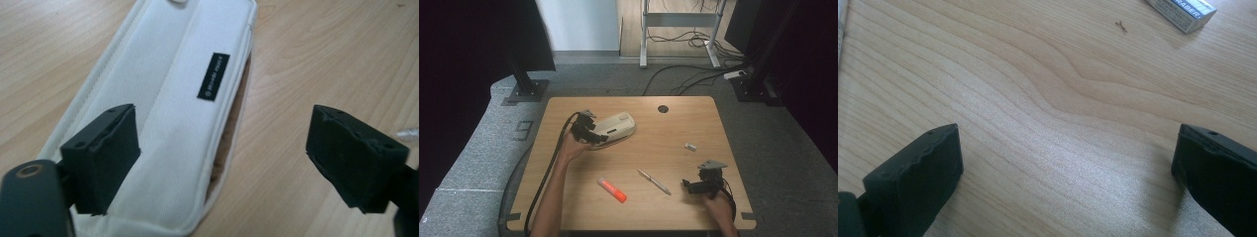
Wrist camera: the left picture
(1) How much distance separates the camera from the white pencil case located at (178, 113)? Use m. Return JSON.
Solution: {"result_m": 0.174}
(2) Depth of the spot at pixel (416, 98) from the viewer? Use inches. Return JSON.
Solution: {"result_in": 8.8}
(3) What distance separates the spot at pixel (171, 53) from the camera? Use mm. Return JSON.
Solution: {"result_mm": 197}
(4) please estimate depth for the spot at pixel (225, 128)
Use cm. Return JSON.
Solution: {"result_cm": 17.9}
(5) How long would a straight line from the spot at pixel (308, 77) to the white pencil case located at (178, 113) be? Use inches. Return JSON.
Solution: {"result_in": 5.3}
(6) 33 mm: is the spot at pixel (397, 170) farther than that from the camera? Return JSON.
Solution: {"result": true}
